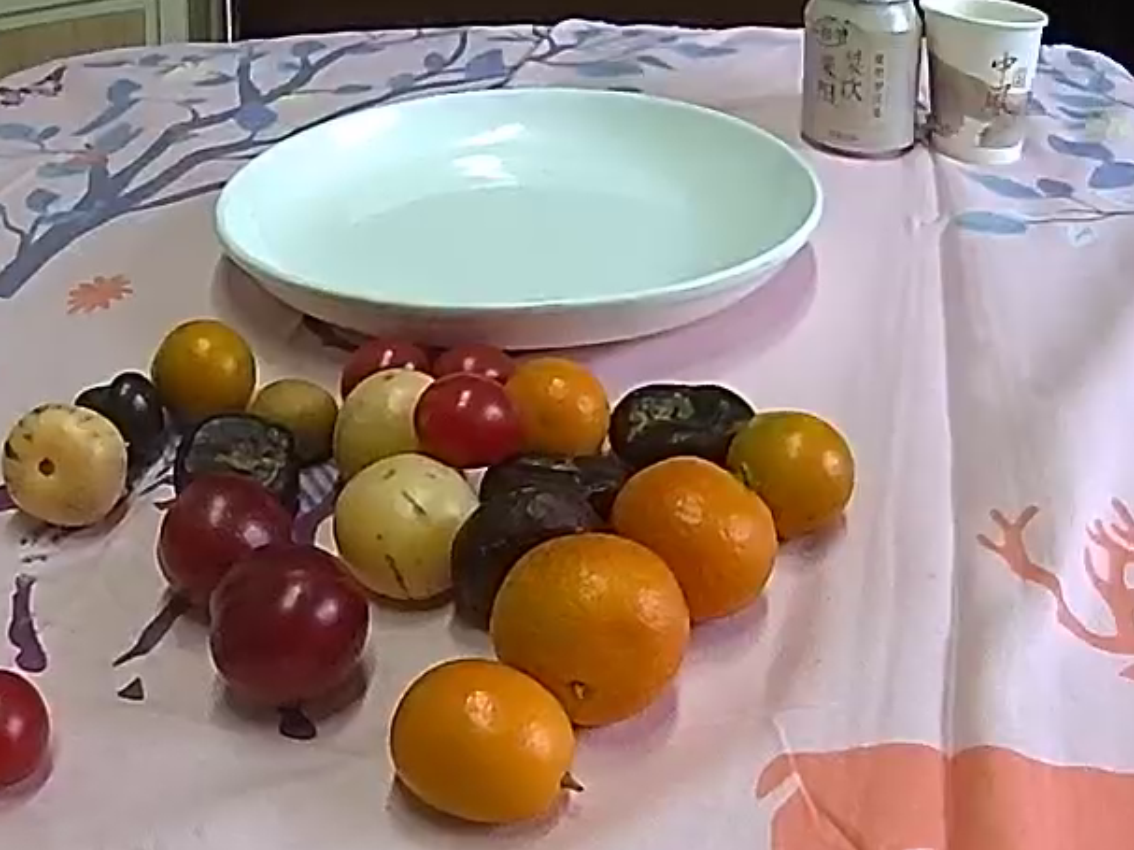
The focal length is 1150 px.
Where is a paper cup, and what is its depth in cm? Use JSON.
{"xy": [983, 43], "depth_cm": 50.3}
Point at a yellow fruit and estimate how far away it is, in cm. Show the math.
Pixel: (475, 735)
Edge pixels: (393, 720), (569, 762)
Size in the image = √((569 - 393)² + (762 - 720)²) = 181 px
Physical size ≈ 4.1 cm
Distance from the camera = focal length · physical size / size in the image = 1150 · 4.1 / 181 = 26.0 cm
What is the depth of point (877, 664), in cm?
28.2
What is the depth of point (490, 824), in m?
0.256
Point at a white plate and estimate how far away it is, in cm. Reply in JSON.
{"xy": [527, 219], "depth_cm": 50.7}
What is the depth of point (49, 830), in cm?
27.0
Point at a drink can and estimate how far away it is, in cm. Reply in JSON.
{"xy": [860, 25], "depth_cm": 51.9}
